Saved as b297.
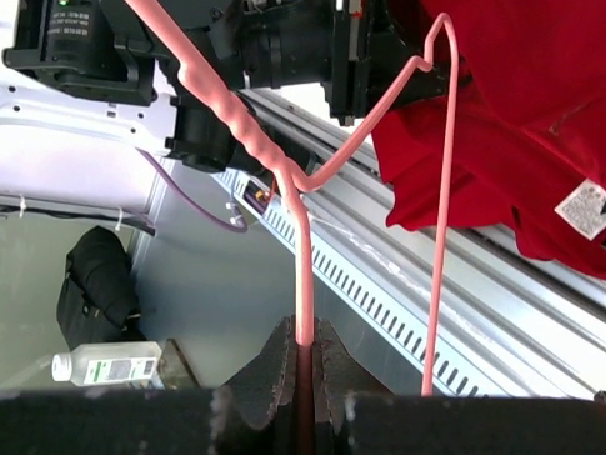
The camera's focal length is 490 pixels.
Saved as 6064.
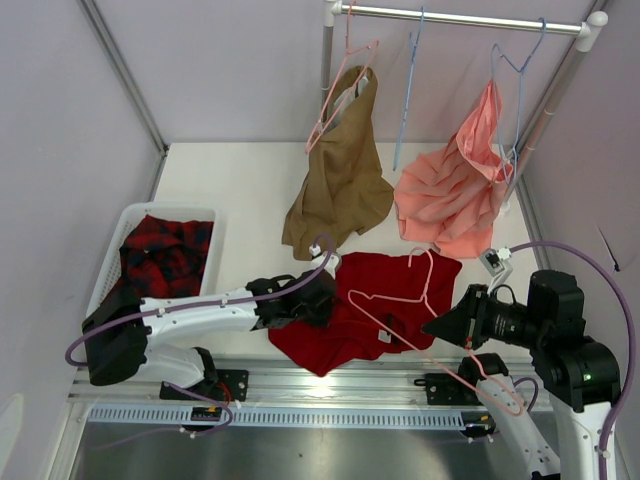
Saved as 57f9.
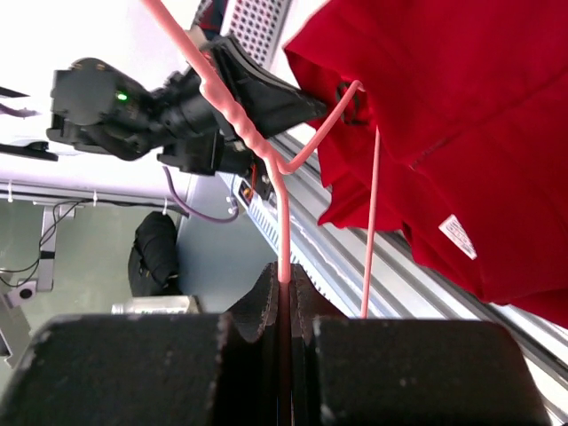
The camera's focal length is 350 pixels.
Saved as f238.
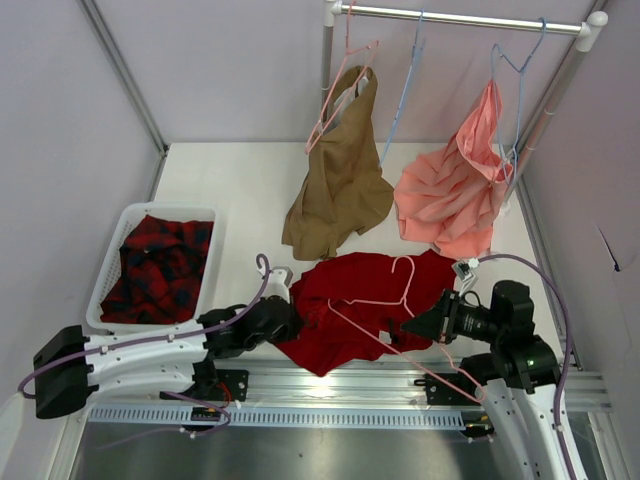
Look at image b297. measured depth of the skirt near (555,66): 0.314 m
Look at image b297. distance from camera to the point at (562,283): 0.370 m
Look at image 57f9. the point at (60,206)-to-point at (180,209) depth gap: 0.136 m
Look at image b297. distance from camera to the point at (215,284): 0.737 m
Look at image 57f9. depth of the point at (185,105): 0.341 m
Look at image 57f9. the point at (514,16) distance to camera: 0.219 m
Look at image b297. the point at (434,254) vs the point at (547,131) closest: The point at (547,131)
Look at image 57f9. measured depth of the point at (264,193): 0.567 m
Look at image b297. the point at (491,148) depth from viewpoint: 0.357 m
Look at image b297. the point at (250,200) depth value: 0.680 m
